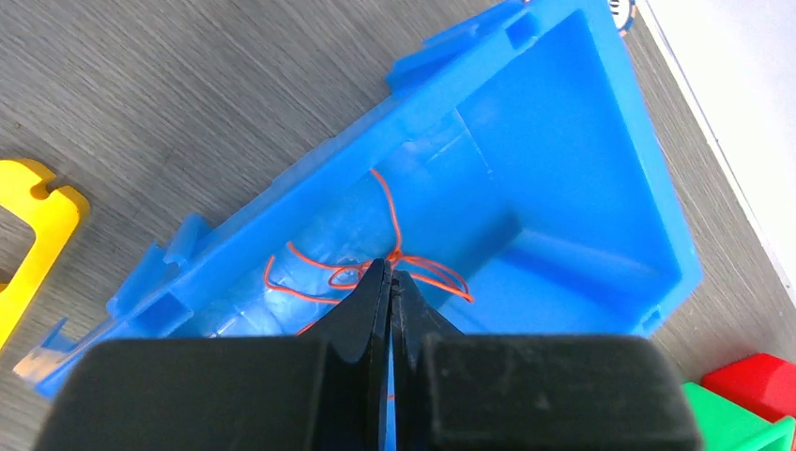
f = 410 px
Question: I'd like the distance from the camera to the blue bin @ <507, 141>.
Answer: 22.0 centimetres

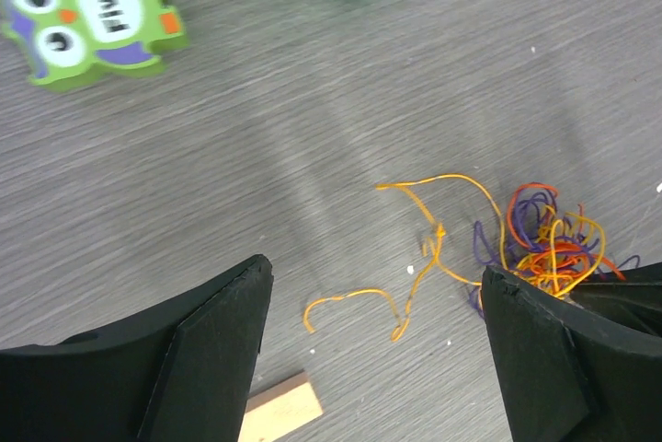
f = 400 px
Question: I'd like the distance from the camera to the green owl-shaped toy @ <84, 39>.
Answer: 17.8 centimetres

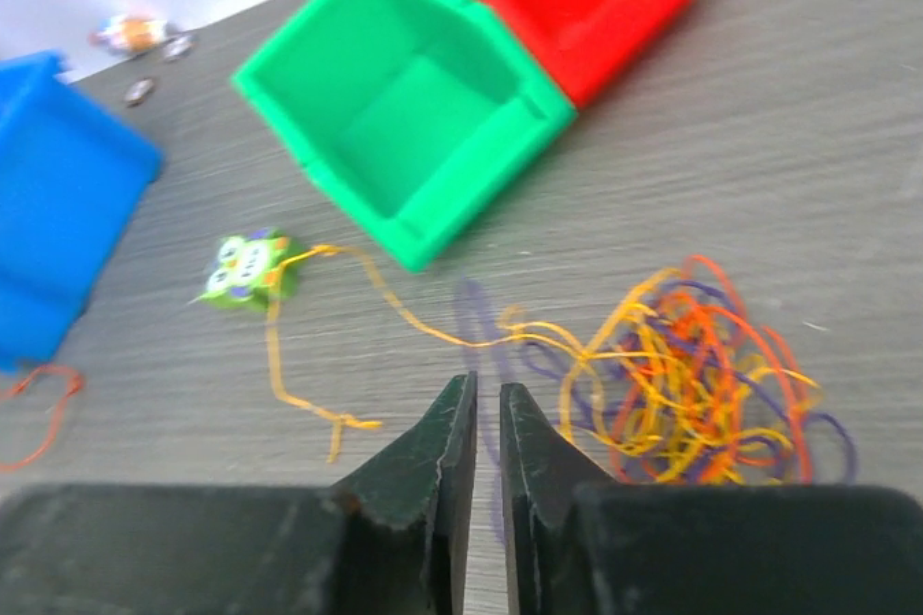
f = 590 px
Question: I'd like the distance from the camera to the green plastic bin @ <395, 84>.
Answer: 42.0 centimetres

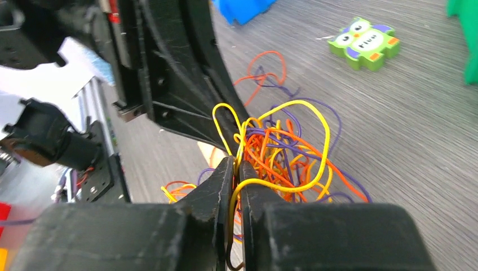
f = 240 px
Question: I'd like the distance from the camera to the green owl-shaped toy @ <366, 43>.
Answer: 27.8 centimetres

